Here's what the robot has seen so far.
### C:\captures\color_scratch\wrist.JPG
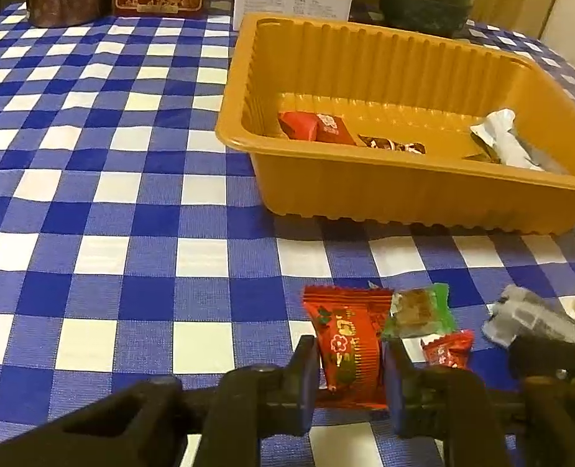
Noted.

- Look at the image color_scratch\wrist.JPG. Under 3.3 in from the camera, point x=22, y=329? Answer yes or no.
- No.
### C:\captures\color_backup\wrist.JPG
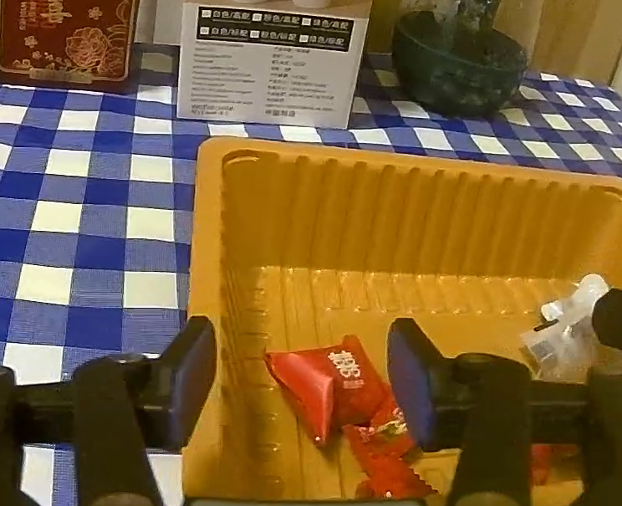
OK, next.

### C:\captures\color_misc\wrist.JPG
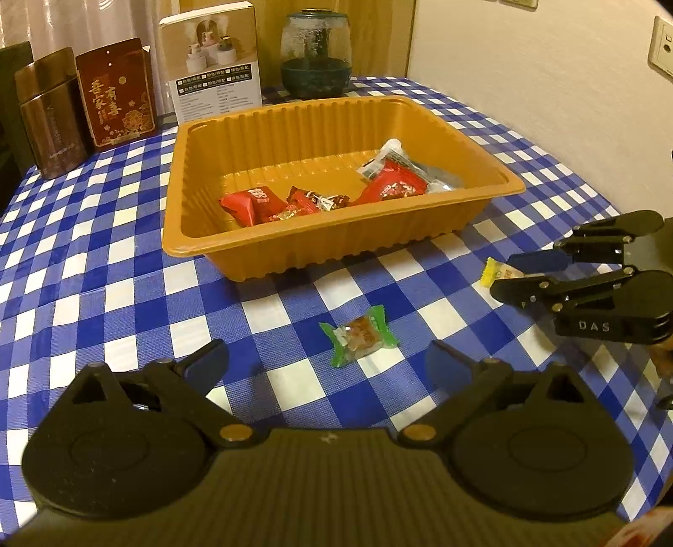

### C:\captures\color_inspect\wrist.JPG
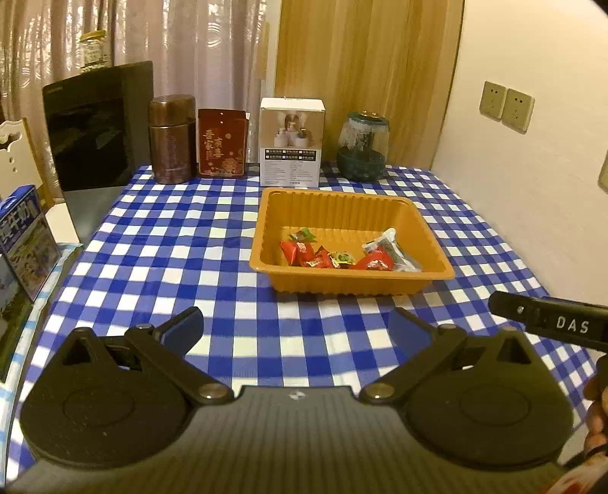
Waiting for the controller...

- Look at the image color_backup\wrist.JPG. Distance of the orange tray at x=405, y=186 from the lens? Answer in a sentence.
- The depth of the orange tray at x=405, y=186 is 13.1 in.
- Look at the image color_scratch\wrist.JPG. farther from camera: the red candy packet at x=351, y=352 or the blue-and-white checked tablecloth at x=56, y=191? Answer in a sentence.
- Of the red candy packet at x=351, y=352 and the blue-and-white checked tablecloth at x=56, y=191, the one sitting further away is the blue-and-white checked tablecloth.
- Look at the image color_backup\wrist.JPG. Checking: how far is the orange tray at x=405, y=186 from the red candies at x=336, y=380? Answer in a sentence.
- The estimated distance from the red candies at x=336, y=380 to the orange tray at x=405, y=186 is 5.0 in.
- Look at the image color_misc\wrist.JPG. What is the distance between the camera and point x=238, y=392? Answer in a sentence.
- The distance from the camera to point x=238, y=392 is 6.6 in.
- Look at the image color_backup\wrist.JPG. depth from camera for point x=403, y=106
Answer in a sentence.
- Relative to the camera, point x=403, y=106 sits at a depth of 20.8 in.
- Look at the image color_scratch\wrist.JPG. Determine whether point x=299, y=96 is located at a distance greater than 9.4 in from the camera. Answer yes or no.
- Yes.
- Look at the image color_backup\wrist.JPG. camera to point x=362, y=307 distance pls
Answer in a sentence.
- The camera's distance to point x=362, y=307 comes out to 13.0 in.
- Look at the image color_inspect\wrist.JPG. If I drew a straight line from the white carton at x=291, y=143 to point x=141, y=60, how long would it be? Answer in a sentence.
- The distance of the white carton at x=291, y=143 from point x=141, y=60 is about 48.9 in.
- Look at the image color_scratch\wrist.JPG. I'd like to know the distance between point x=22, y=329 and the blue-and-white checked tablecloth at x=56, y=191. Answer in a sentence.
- A straight line from point x=22, y=329 to the blue-and-white checked tablecloth at x=56, y=191 would be 4.0 in long.
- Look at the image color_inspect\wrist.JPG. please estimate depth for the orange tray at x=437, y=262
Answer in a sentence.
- The distance from the camera to the orange tray at x=437, y=262 is 14.5 in.
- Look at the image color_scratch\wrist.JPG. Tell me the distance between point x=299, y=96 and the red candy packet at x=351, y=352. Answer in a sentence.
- The segment joining point x=299, y=96 and the red candy packet at x=351, y=352 has a length of 11.1 in.
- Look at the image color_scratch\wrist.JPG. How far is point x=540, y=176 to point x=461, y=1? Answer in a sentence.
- Point x=540, y=176 and point x=461, y=1 are 15.7 in apart.
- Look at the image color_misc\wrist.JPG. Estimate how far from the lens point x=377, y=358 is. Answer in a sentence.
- Point x=377, y=358 has a depth from the camera of 7.4 in.
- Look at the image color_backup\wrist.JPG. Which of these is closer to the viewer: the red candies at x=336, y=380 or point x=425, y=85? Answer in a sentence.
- When the red candies at x=336, y=380 and point x=425, y=85 are compared by distance to the camera, the closer is the red candies at x=336, y=380.
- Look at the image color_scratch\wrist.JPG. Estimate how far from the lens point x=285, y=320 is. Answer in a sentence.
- The z-distance from the camera to point x=285, y=320 is 8.7 in.
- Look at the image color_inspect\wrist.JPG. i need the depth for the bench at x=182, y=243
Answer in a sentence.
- The camera is separated from the bench at x=182, y=243 by 17.4 in.
